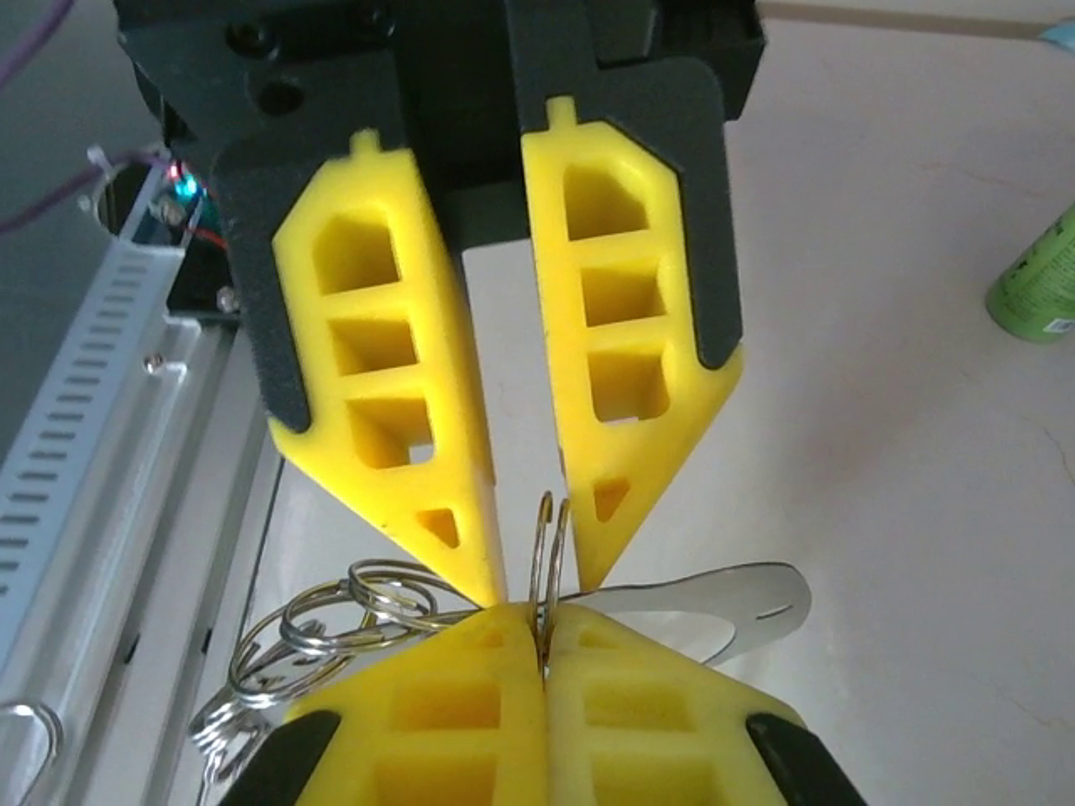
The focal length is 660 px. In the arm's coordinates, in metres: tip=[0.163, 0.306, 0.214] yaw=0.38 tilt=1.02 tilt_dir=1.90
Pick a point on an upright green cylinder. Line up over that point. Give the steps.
Upright green cylinder: pixel (1042, 277)
Going straight down, the gripper lands at: (495, 745)
Gap right in the picture ≈ 0.294 m
Gap up in the picture ≈ 0.232 m
Picture right, in the arm's axes = (cos(yaw), sin(yaw)) = (cos(0.38), sin(0.38)) = (0.929, 0.371)
Picture up, in the arm's axes = (-sin(yaw), cos(yaw)) = (-0.371, 0.929)
Move = gap right · picture right + gap up · picture up = 0.294 · (0.929, 0.371) + 0.232 · (-0.371, 0.929) = (0.187, 0.325) m
Target = tip + move = (0.163, 0.306) + (0.187, 0.325) = (0.350, 0.631) m
Length of the move = √(0.187² + 0.325²) = 0.375 m
Lined up before the move (within 0.02 m)? 0.375 ≥ 0.02, so no
